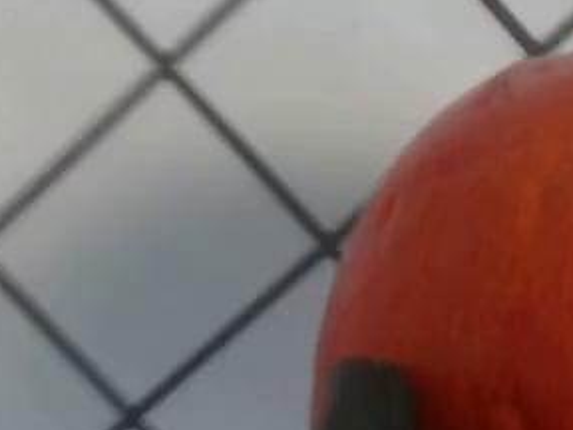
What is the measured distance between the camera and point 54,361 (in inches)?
8.33

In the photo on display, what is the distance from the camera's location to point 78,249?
208 millimetres

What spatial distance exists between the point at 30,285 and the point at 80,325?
11 mm

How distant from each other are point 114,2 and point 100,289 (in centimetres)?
4.9

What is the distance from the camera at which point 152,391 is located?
0.691 ft

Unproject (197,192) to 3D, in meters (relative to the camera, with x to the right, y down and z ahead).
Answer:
(-0.015, -0.004, 0.204)

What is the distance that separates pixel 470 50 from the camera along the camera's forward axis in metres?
0.20

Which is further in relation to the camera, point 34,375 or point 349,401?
point 34,375

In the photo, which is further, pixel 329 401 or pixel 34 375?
pixel 34 375

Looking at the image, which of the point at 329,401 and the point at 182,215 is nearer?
the point at 329,401

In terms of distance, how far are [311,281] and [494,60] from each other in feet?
0.16

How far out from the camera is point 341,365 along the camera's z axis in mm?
112

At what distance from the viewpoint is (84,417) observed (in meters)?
0.21

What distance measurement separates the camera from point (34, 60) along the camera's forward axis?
20.2 cm

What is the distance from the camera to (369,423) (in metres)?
0.10

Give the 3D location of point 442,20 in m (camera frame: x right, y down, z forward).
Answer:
(0.025, -0.032, 0.194)

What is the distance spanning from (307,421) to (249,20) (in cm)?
6.9

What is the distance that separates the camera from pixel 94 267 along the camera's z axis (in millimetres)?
208

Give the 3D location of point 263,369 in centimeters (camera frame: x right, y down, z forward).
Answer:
(-0.4, 2.7, 20.7)

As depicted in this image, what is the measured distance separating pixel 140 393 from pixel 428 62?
0.08 meters

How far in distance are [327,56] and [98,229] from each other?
49 mm
